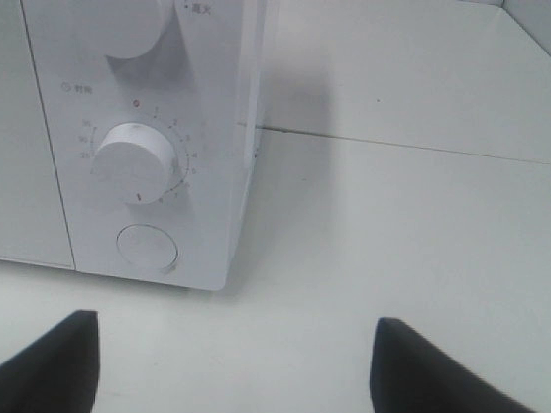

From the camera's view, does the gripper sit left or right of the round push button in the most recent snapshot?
Right

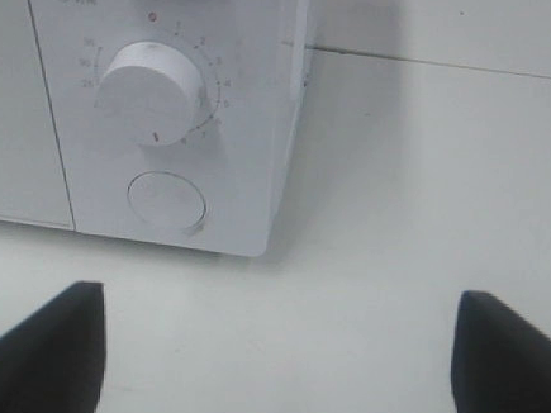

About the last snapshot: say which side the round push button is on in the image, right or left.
Left

